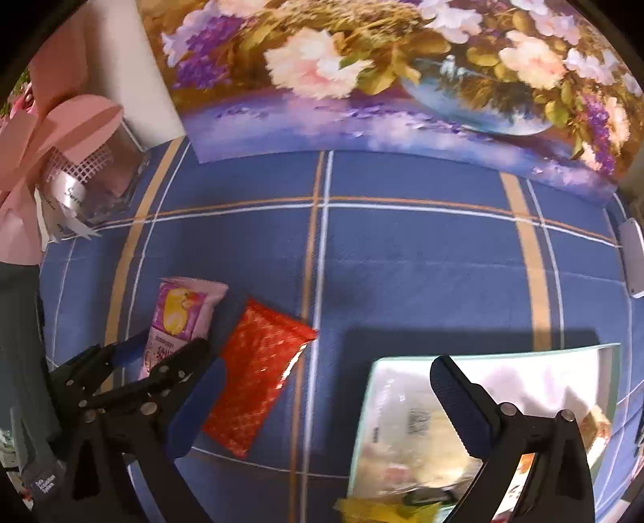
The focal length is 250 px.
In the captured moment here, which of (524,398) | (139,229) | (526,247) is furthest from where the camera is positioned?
(139,229)

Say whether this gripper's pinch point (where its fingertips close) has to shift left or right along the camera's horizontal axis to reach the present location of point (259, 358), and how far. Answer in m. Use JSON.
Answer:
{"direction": "left", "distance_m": 0.049}

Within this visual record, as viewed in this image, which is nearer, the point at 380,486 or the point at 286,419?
the point at 380,486

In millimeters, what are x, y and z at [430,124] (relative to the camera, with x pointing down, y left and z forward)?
(-150, -98, 182)

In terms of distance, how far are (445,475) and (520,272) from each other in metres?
0.18

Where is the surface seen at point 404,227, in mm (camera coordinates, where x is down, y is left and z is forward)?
(-47, -66, 196)

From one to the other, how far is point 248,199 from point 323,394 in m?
0.18

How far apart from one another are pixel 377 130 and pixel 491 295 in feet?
0.60

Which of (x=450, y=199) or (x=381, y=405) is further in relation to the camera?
(x=450, y=199)

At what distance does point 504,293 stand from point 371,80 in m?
0.21

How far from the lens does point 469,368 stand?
0.15 metres

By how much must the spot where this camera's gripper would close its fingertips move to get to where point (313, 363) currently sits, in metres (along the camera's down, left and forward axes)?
(0.022, 0.010, 0.042)

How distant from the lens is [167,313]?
0.15 meters

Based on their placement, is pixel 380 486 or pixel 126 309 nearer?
pixel 380 486

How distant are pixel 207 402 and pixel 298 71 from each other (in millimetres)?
239

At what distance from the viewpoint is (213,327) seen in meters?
0.19

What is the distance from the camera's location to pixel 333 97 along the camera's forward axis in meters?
0.17

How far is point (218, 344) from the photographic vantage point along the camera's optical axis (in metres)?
0.18

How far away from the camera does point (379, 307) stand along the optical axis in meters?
0.18

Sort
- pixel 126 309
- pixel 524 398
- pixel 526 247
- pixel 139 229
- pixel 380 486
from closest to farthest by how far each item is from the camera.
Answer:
pixel 380 486 < pixel 524 398 < pixel 526 247 < pixel 126 309 < pixel 139 229

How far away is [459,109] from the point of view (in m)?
0.16

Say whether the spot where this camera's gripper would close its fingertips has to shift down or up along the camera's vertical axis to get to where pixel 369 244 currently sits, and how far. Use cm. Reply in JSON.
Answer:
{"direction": "up", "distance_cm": 6.8}

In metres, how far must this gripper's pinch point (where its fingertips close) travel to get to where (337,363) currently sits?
0.05

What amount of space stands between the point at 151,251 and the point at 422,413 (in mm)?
287

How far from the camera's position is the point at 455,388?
7.9cm

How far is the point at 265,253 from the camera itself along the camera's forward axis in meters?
0.20

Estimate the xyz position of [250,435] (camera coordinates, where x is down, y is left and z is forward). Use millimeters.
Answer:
(114, 56, 154)
